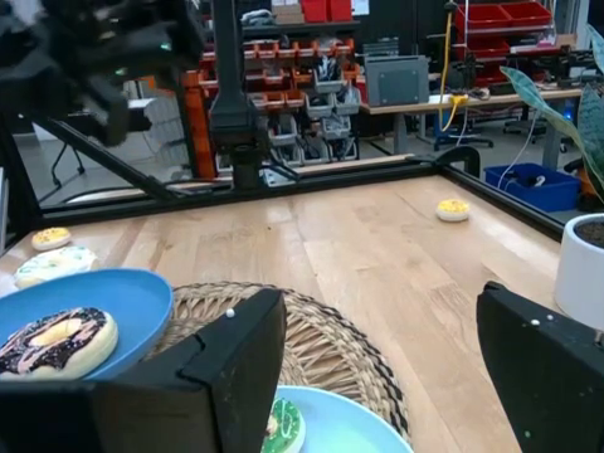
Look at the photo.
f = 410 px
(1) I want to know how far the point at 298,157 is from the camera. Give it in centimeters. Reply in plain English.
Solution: The camera is separated from the point at 298,157 by 243 cm.
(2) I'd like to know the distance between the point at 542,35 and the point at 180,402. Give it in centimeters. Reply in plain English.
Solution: The 3D distance between the point at 542,35 and the point at 180,402 comes to 430 cm.
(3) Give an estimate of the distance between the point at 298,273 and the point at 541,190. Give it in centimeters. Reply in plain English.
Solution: The distance separating the point at 298,273 and the point at 541,190 is roughly 253 cm.
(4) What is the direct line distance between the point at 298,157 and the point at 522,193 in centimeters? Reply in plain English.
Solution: The distance from the point at 298,157 to the point at 522,193 is 144 cm.
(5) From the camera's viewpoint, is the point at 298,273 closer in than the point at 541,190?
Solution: yes
